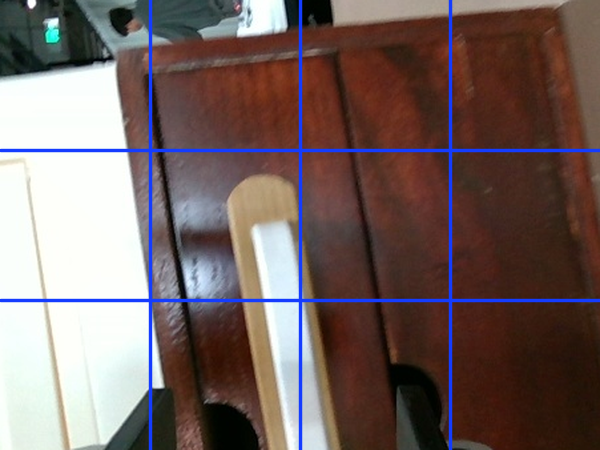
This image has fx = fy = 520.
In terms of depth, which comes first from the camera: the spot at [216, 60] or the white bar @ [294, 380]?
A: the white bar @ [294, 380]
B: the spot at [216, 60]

A

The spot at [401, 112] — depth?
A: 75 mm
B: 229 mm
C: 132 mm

B

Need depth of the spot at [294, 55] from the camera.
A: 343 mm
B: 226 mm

B

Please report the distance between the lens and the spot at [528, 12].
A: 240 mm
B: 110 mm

A

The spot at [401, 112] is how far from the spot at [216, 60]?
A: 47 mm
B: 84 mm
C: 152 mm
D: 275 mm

B

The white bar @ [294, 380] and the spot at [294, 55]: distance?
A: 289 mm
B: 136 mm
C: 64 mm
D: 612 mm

B

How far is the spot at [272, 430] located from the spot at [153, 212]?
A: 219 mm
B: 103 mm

B

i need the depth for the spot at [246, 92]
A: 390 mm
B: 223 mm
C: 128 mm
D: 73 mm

B

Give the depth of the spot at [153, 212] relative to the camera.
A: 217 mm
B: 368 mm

A

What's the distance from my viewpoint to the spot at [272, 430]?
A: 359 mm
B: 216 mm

B

